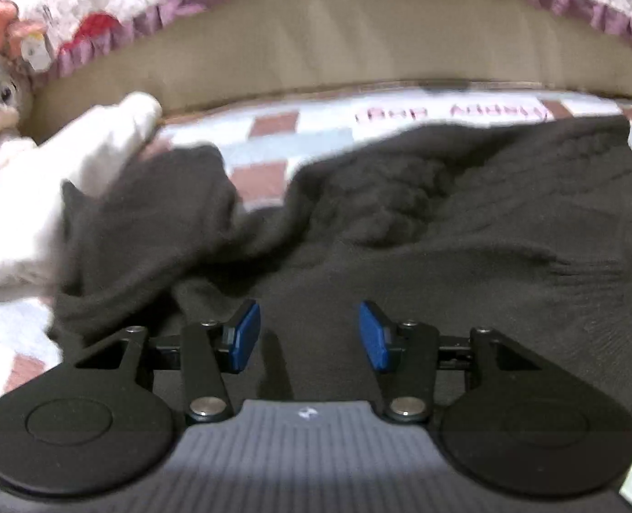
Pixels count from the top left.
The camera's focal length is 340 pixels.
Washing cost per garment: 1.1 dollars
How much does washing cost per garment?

Washing costs 1.1 dollars per garment.

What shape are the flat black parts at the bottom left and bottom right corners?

They are rounded, like discs.

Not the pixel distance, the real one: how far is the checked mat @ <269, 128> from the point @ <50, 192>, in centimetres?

31.2cm

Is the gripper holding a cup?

No, there is no cup in the gripper.

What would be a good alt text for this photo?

A robot gripper faces a dark knitted garment spread on a patterned bed cover.

